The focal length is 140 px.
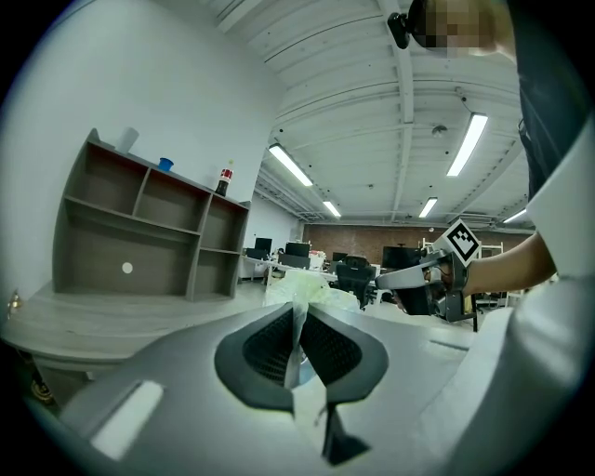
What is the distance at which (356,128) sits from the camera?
1676 millimetres

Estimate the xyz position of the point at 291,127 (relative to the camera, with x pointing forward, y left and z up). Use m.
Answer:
(1.889, 0.074, 1.685)

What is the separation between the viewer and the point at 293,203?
4.705 meters

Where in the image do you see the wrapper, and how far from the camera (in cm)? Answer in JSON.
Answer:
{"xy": [299, 311], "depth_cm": 9.5}

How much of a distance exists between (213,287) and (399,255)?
4.916m

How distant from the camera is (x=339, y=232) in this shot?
524.0 cm

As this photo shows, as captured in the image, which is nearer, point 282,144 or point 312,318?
point 312,318

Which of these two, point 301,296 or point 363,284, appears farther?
point 363,284

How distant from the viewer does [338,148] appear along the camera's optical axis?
2159 millimetres

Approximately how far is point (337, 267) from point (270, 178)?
2603 mm

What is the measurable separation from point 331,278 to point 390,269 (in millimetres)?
2828

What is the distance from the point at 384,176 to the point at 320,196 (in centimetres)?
177.6

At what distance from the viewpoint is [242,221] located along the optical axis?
2.793 feet

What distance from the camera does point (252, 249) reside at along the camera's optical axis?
11.771ft

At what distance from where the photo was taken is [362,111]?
137.1 cm

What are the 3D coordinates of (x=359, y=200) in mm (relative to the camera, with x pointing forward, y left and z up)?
(3877, -1865, 1024)

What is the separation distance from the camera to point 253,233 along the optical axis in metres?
4.023

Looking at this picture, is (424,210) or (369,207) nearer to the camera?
(424,210)
